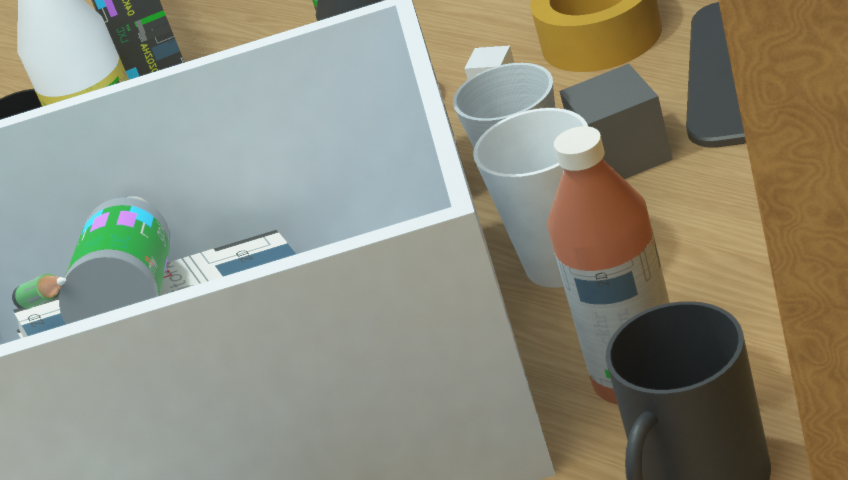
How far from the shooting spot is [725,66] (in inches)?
59.29

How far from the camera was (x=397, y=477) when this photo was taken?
116.2 centimetres

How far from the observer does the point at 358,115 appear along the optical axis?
4.398 ft

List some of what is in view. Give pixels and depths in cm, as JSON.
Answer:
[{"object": "bottle", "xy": [116, 259], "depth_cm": 116.9}]

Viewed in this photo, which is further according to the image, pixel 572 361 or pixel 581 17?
pixel 581 17

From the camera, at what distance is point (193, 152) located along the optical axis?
1339mm

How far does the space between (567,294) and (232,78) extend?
30.9 centimetres

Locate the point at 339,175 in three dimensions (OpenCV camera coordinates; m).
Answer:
(-0.065, -0.050, 1.367)

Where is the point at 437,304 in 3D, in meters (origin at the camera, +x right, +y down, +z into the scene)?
(0.008, 0.040, 1.090)

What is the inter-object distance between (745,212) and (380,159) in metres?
0.281

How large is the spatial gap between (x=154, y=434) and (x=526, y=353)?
301 millimetres

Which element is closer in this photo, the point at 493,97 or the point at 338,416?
the point at 338,416

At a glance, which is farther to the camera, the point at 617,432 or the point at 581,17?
the point at 581,17

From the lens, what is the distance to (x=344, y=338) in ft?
3.590

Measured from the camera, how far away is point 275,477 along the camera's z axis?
45.20 inches

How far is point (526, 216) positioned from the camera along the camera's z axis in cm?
129.5

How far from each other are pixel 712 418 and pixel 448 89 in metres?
0.624

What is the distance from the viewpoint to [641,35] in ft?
5.145
